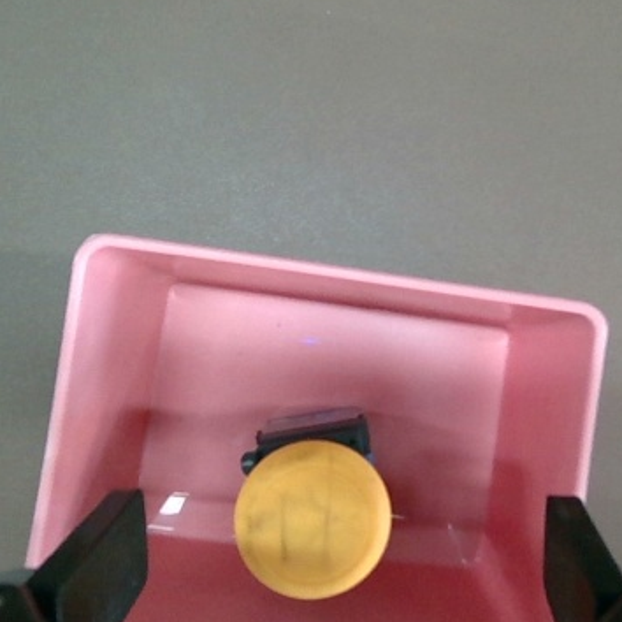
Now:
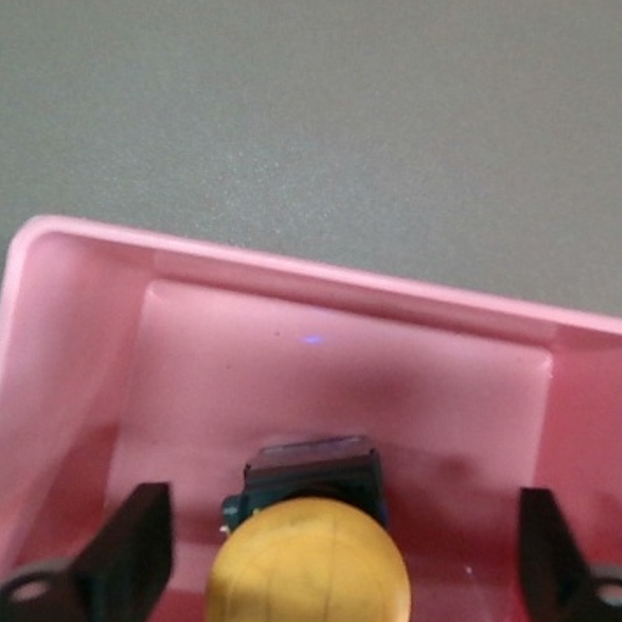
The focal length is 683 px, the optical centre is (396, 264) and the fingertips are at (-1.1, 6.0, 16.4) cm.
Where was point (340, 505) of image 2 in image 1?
[335, 445]
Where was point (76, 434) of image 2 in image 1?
[119, 415]
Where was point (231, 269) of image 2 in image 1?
[240, 271]
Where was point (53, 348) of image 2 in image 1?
[105, 342]
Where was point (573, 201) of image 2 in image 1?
[522, 204]
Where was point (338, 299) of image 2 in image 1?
[329, 293]
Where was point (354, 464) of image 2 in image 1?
[345, 425]
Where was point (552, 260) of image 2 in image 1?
[507, 254]
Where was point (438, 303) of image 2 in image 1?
[412, 291]
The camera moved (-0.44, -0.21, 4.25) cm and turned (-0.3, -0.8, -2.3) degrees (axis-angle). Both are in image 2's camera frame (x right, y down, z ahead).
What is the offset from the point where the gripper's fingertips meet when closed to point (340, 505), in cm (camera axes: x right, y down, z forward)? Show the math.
In image 1: (335, 445)
Lens distortion: small
With the camera's turn undone = (335, 445) rotated by (0.3, 0.8, 2.3) degrees = (338, 439)
Shift in y = 439 − 505 = -66 px
Pixels from centre = 439 − 264 = 175 px
Depth = (focal length × move down − pixels from centre × move ahead) / shift = (683 × (-0.21) − 175 × 4.25) / (-66) = (-143.43 − 743.75) / (-66) = -887.18 / (-66) = 13.4 cm
Right of the camera = (x − centre x) × depth / focal length = (340 − 396) × 13.4 / 683 = -1.1 cm
Down from the camera = (y − centre y) × depth / focal length = (505 − 264) × 13.4 / 683 = 4.7 cm
Offset = (right, down, depth) − fingertips = (-1.1, 4.7, 13.4) − (-1.1, 6.0, 16.4) = (0.0, -1.3, -3.0) cm
Between the fingers? maybe
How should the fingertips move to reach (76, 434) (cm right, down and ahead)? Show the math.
In image 1: (119, 415)
Lens distortion: small
With the camera's turn undone = (119, 415) rotated by (0.3, 0.8, 2.3) degrees = (125, 399)
Shift in x = 125 − 76 = 49 px
Pixels from centre = 125 − 396 = -271 px
Depth = (focal length × move right − pixels from centre × move ahead) / shift = (683 × (-0.44) − (-271) × 4.25) / 49 = (-300.52 − (-1151.75)) / 49 = 851.23 / 49 = 17.4 cm
Right of the camera = (x − centre x) × depth / focal length = (76 − 396) × 17.4 / 683 = -8.2 cm
Down from the camera = (y − centre y) × depth / focal length = (434 − 264) × 17.4 / 683 = 4.3 cm
Offset = (right, down, depth) − fingertips = (-8.2, 4.3, 17.4) − (-1.1, 6.0, 16.4) = (-7.1, -1.7, 1.0) cm
Between the fingers? no
